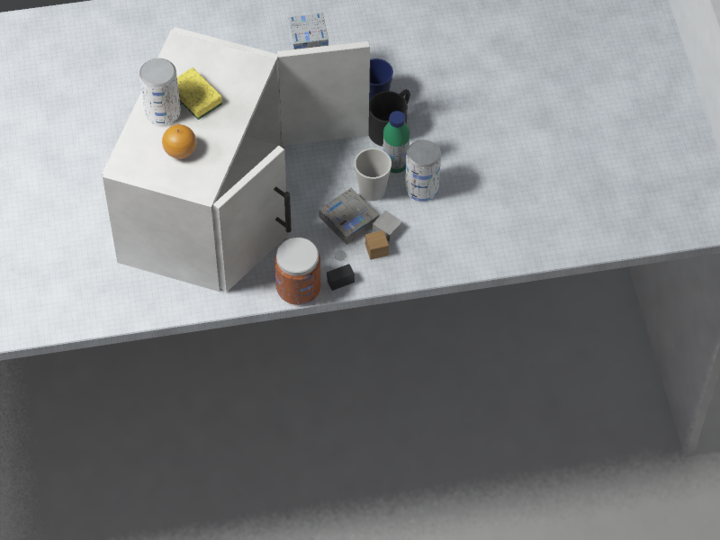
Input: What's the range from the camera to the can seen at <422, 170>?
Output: That's 3.88 m.
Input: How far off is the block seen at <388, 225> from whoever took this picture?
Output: That's 3.92 m.
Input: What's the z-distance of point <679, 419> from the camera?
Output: I'd estimate 4.68 m.
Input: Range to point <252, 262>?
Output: Approximately 3.87 m.
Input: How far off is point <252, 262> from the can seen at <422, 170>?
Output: I'd say 0.37 m.
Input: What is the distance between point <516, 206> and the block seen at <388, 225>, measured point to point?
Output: About 0.26 m, straight-line.
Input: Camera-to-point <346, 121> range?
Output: Maybe 4.01 m.
